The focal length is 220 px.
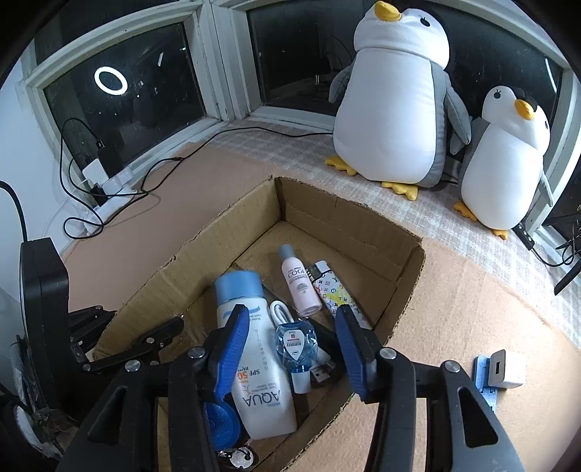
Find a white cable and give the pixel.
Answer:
(279, 312)

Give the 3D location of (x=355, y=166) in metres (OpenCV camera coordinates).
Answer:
(0.092, -0.124, 0.300)

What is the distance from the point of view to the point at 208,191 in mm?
328

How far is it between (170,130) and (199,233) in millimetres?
457

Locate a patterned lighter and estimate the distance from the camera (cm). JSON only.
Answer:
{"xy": [334, 290], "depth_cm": 19.2}

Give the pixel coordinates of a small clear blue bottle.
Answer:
(294, 343)

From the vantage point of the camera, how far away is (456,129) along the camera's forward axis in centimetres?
20.1

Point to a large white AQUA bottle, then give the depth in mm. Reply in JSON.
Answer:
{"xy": [261, 381], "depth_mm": 141}

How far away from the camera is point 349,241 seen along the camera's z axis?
21.9 centimetres

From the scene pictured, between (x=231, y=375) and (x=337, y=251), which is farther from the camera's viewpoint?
(x=337, y=251)

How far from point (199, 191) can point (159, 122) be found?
29.7cm

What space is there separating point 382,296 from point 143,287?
0.703 feet

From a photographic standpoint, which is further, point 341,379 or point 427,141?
point 427,141

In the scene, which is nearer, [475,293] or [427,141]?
[475,293]

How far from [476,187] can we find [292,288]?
0.893 feet

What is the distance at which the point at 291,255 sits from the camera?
0.704ft

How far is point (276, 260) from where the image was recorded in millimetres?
231

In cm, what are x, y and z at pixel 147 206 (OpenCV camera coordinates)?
(-25.4, -8.1, 33.0)

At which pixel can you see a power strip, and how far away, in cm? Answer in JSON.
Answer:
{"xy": [108, 207], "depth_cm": 31.7}

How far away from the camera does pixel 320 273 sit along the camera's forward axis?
0.668 ft

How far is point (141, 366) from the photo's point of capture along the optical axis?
0.06 meters

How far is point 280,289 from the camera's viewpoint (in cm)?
21.2

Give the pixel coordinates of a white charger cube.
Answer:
(506, 368)
